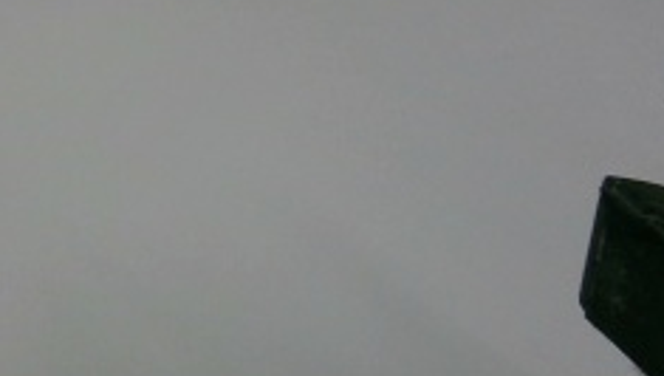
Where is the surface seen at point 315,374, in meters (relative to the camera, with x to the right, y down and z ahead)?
(-0.005, 0.051, 0.172)

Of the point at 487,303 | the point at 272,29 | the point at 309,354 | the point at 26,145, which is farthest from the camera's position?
the point at 272,29

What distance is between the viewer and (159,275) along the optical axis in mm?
189

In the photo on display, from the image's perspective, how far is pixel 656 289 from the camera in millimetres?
89

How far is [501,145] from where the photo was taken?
0.843 ft

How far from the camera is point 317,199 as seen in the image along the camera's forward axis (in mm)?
222

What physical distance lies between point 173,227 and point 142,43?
0.398 ft

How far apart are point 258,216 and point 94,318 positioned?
65 millimetres

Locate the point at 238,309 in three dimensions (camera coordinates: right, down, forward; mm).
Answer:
(-28, 36, 184)

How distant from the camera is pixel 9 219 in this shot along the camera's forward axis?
196mm

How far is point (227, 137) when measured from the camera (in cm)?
24.1

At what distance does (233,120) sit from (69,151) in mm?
67

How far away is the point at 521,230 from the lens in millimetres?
223

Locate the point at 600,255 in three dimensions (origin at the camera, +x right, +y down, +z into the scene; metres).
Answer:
(0.038, 0.010, 0.097)

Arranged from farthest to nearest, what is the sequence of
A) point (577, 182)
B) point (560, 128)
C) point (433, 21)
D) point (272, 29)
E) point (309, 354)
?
point (433, 21), point (272, 29), point (560, 128), point (577, 182), point (309, 354)

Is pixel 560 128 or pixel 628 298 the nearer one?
pixel 628 298

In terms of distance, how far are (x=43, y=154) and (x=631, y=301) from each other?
0.654 feet

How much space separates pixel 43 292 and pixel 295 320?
7.7 cm

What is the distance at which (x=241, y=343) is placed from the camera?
17.6 cm

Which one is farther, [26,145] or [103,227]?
[26,145]

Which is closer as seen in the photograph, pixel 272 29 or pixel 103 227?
pixel 103 227

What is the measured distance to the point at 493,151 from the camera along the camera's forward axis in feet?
0.831

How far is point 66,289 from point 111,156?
63mm
